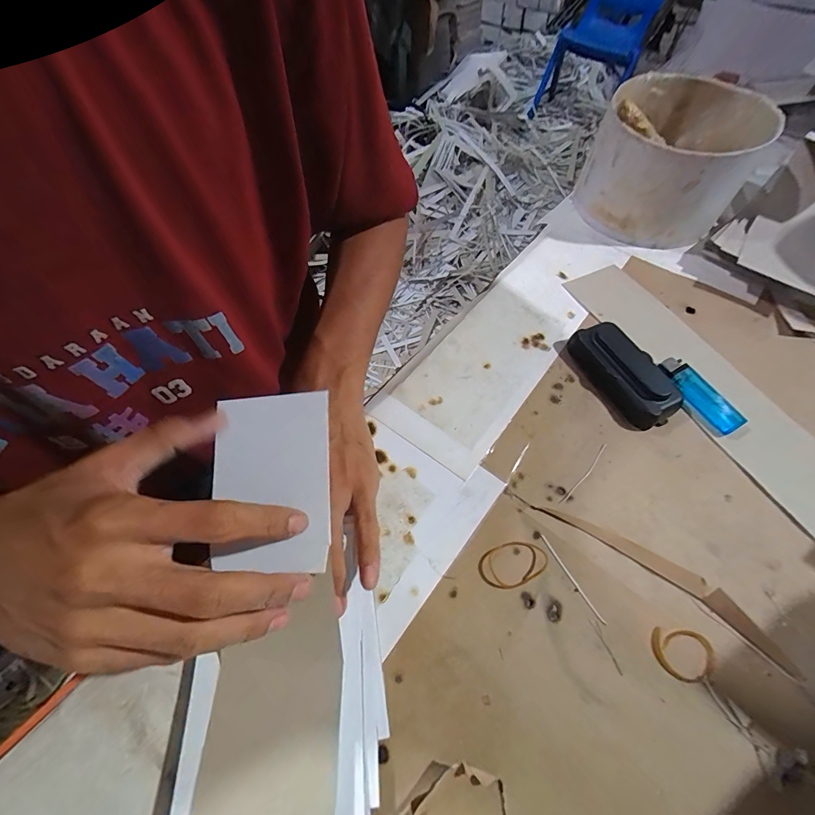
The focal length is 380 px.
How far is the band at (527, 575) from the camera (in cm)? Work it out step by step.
Edges: (477, 565), (547, 565)
True span ≈ 5.1 cm
Span in the image = 547 − 477 = 70 px
Distance = focal length × true span ÷ span in the image = 380 × 5.1 ÷ 70 = 27.7 cm
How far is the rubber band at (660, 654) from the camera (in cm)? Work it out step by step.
Edges: (652, 653), (715, 653)
True span ≈ 4.1 cm
Span in the image = 715 − 652 = 63 px
Distance = focal length × true span ÷ span in the image = 380 × 4.1 ÷ 63 = 24.7 cm
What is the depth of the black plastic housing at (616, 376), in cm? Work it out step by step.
Edges: (580, 329), (667, 421)
True span ≈ 11.5 cm
Span in the image = √((667 − 580)² + (421 − 329)²) = 127 px
Distance = focal length × true span ÷ span in the image = 380 × 11.5 ÷ 127 = 34.4 cm
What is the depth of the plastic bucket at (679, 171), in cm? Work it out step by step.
Edges: (710, 78), (644, 247)
True span ≈ 21.8 cm
Span in the image = √((710 − 644)² + (247 − 78)²) = 181 px
Distance = focal length × true span ÷ span in the image = 380 × 21.8 ÷ 181 = 45.8 cm
